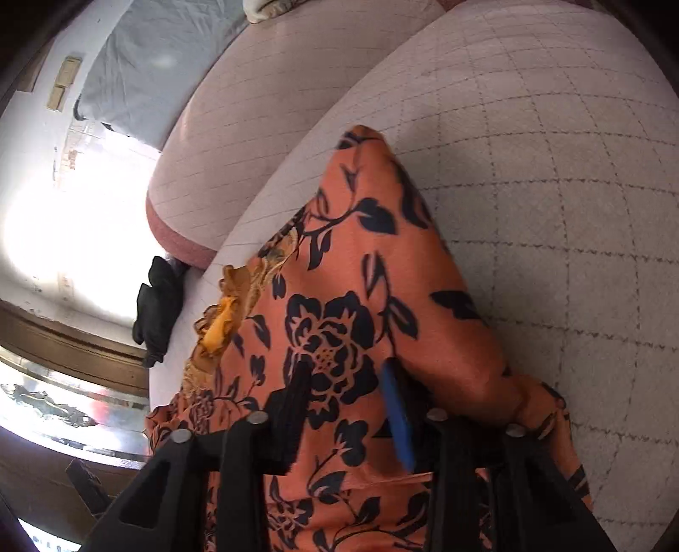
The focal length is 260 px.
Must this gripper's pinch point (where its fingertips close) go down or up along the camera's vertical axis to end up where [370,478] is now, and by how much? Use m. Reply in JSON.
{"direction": "down", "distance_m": 0.043}

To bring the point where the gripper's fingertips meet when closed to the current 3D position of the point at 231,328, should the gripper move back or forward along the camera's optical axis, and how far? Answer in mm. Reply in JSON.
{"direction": "forward", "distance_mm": 110}

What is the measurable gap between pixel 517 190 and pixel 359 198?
0.076 m

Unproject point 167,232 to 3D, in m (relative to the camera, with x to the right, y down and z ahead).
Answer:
(-0.343, -0.130, 0.416)

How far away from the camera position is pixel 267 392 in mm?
172

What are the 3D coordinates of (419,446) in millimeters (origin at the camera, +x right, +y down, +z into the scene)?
(23, 45, 68)

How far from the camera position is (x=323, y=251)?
14.5cm

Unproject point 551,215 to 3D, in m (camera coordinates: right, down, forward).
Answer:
(0.087, -0.034, 0.079)

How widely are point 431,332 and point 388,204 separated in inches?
2.17

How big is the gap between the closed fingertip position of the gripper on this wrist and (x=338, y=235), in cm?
6.9

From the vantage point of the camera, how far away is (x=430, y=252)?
9.0 cm

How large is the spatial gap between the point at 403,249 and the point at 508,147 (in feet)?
0.278

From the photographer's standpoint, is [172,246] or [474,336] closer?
[474,336]

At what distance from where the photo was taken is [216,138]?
0.316 metres

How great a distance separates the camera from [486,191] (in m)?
0.105

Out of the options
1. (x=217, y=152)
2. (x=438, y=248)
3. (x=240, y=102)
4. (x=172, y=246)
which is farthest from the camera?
(x=172, y=246)

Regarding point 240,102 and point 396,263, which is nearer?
point 396,263

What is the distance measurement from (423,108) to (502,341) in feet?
0.550

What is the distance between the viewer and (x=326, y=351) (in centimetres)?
14.1

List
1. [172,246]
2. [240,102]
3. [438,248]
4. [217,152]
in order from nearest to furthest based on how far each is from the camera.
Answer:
[438,248]
[240,102]
[217,152]
[172,246]

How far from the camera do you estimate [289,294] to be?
0.165 metres

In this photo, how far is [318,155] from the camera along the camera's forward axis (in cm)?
23.8

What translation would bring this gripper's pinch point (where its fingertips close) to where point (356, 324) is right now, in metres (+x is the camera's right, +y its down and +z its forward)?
(0.005, -0.024, 0.000)

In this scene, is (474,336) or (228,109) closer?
(474,336)

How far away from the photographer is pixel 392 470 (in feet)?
0.304

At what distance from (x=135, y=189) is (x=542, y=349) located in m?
0.896

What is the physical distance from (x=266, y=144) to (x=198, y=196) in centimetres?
15.2
